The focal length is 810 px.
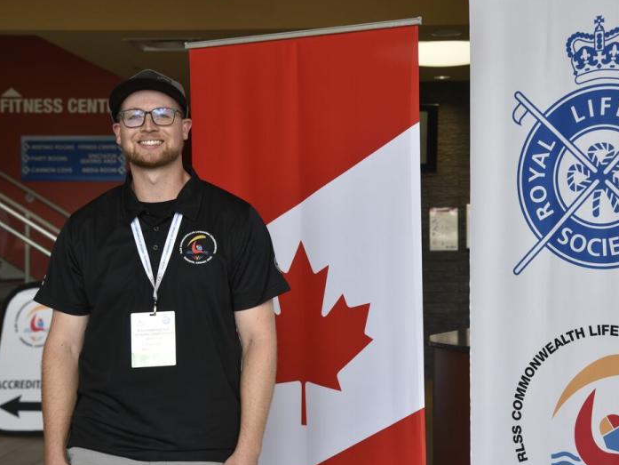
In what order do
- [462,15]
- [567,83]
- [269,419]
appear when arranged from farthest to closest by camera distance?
[462,15]
[269,419]
[567,83]

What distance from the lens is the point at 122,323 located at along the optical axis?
76.4 inches

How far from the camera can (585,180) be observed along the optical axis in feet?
7.61

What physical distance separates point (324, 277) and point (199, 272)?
0.88m

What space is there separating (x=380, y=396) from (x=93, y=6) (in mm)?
4646

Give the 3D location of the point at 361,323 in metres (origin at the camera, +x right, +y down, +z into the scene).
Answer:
(0.17, 0.30, 2.68)

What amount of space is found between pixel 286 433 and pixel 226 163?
97cm

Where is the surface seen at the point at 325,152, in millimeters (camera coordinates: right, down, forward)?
(55, -271, 2763)

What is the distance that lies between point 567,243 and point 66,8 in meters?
4.98

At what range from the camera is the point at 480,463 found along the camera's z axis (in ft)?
8.12

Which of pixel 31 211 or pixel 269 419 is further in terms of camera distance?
pixel 31 211

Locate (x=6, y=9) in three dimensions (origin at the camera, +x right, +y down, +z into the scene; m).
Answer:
(-2.31, -1.70, 6.28)

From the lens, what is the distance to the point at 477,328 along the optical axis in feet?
8.15

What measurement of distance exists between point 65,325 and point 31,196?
7.25 meters

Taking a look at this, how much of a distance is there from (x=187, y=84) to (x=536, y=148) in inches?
274

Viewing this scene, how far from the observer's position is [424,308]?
26.5 feet

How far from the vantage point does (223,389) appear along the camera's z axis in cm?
192

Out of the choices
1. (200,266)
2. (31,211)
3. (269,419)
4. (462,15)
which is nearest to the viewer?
(200,266)

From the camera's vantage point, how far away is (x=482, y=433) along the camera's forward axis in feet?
8.13

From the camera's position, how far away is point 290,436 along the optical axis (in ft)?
9.08

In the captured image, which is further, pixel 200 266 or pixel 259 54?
pixel 259 54

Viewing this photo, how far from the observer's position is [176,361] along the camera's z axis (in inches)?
75.0

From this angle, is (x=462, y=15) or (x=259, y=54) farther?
(x=462, y=15)
